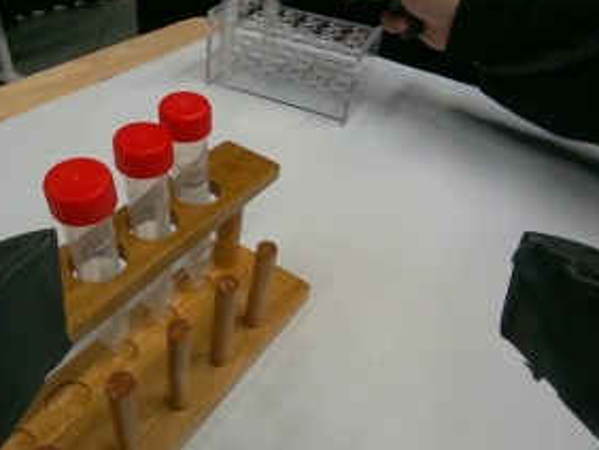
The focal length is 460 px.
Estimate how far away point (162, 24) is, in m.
1.474
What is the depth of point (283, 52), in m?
0.444
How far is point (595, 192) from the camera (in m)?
0.395
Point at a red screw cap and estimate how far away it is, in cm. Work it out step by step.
Position in the image: (79, 183)
Endpoints: (48, 200), (114, 183)
Size in the image = sqrt((114 - 48)^2 + (200 - 183)^2) = 68 px
Actual size: about 2.0 cm
Distance = focal length * actual size / size in the image = 460 * 2.0 / 68 = 13.5 cm
